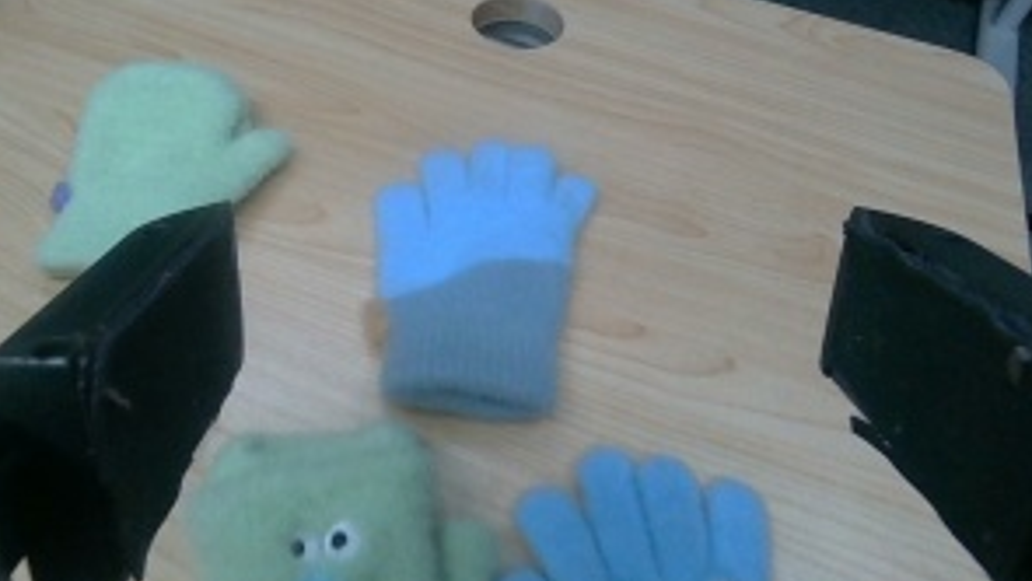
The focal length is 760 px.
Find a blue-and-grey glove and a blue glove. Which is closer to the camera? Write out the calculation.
Blue-and-grey glove: pixel (477, 267), depth ≈ 28.2 cm
Blue glove: pixel (645, 544), depth ≈ 22.2 cm
Comparison: 22.2 < 28.2
Closer: blue glove
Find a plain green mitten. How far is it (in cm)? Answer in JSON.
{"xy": [152, 152], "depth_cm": 30.3}
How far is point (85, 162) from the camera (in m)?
0.301
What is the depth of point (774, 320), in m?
0.287
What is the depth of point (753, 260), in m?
0.306
